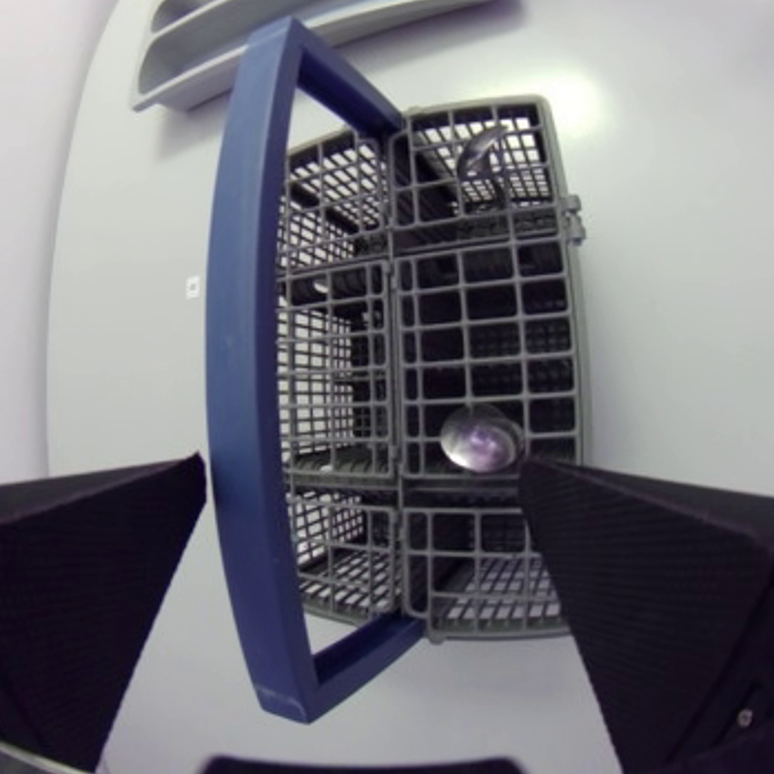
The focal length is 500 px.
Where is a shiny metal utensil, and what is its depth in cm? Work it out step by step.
Position in the image: (482, 438)
Edges: (442, 438), (522, 438)
Size in pixels = 522 - 442 = 80 px
Actual size ~ 2.9 cm
Distance = focal length * actual size / size in pixels = 500 * 2.9 / 80 = 18.1 cm
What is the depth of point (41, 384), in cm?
52.4
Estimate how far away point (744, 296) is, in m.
0.233
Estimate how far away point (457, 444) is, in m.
0.175
